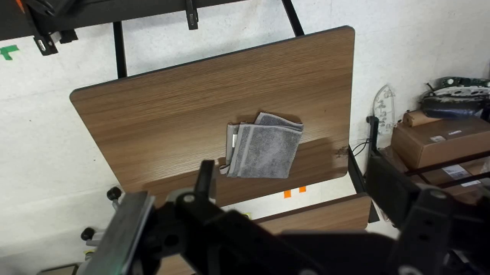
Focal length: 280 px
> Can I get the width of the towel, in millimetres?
Around 193 mm, I'd say.
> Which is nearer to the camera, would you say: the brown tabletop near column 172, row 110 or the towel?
It looks like the brown tabletop is nearer.
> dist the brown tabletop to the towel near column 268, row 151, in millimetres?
That's roughly 271 mm.
